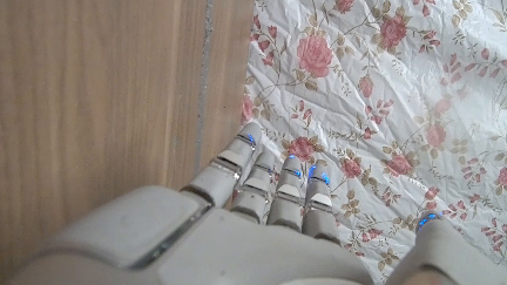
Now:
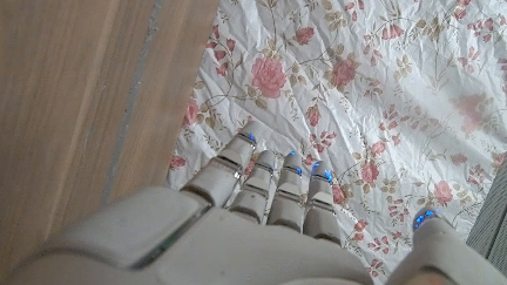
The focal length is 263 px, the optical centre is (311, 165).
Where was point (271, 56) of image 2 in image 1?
[314, 34]
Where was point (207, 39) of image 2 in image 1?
[250, 32]
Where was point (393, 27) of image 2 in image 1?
out of view
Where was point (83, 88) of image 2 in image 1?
[166, 101]
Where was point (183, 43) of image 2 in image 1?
[232, 40]
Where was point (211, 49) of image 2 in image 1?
[255, 41]
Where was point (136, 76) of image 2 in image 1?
[202, 81]
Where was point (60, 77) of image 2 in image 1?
[148, 94]
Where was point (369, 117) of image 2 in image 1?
[427, 75]
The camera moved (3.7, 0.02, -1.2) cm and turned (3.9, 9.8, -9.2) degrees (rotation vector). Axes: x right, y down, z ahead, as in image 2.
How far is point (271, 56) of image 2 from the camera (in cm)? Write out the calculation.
In image 1: (314, 34)
Lens distortion: small, but non-square pixels can throw off triangulation
Depth ≈ 58.4 cm
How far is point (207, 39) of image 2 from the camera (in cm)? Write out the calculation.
In image 1: (250, 32)
Lens distortion: small, but non-square pixels can throw off triangulation
Depth ≈ 54.1 cm
